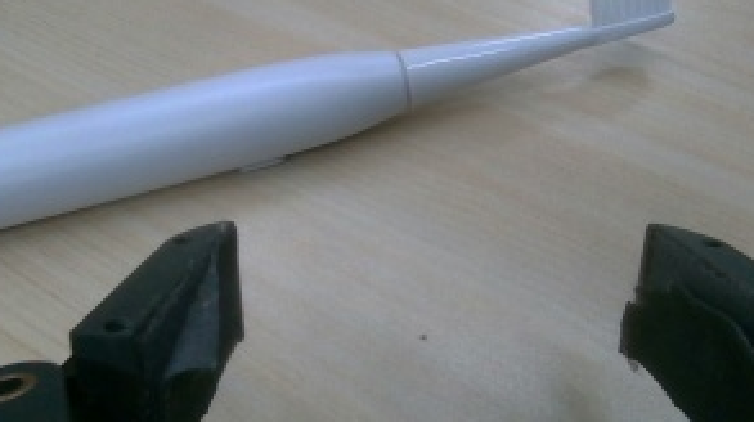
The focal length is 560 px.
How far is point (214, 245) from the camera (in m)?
0.09
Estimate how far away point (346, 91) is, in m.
0.15
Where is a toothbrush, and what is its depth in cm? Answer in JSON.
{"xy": [135, 145], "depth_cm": 14.4}
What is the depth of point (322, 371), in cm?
13.2
